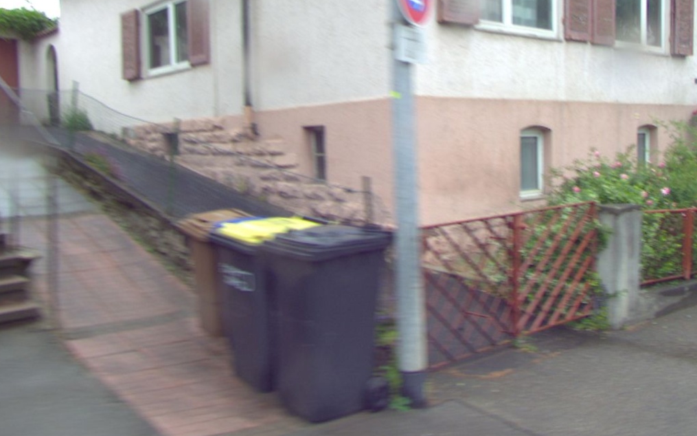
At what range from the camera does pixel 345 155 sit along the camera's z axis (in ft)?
28.2

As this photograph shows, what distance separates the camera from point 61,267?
642cm

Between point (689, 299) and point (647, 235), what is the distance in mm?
846

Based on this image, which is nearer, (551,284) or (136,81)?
(551,284)

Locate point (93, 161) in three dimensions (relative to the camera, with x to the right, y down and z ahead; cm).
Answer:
(-338, -73, 902)

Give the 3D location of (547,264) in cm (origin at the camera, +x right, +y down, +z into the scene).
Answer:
(182, 40, 626)

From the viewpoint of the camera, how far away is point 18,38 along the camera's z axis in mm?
17331

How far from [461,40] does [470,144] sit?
4.06 ft

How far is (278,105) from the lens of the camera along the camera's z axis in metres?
9.54

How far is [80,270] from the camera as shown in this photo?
6450 millimetres

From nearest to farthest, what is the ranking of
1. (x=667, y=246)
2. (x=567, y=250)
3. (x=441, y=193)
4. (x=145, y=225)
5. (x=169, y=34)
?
(x=567, y=250) < (x=667, y=246) < (x=145, y=225) < (x=441, y=193) < (x=169, y=34)

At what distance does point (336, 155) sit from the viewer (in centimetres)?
863

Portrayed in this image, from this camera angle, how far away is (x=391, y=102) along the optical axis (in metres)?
7.92

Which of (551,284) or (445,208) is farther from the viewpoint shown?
(445,208)

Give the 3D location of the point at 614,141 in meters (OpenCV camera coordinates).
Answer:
(4.21, -1.17, 10.72)

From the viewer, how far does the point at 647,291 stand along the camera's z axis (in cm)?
639

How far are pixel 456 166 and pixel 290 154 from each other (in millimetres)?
2421

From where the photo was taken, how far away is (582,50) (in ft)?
33.0

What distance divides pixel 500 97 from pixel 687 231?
2.81 m

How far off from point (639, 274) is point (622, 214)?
641mm

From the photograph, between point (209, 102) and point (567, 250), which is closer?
point (567, 250)

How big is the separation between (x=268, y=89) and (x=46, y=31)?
9.86m

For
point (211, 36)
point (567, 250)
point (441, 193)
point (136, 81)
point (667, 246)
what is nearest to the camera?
point (567, 250)
